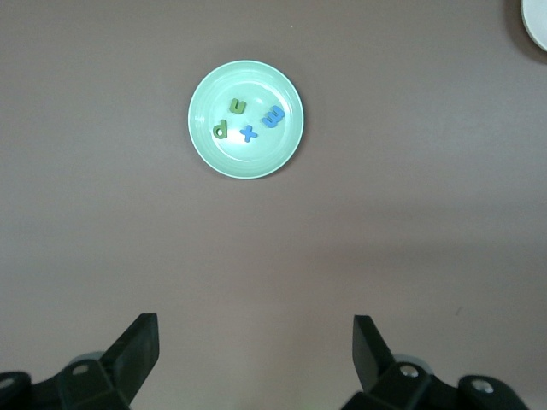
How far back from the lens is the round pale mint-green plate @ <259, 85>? 57.9 cm
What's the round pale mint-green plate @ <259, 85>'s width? 19.9 cm
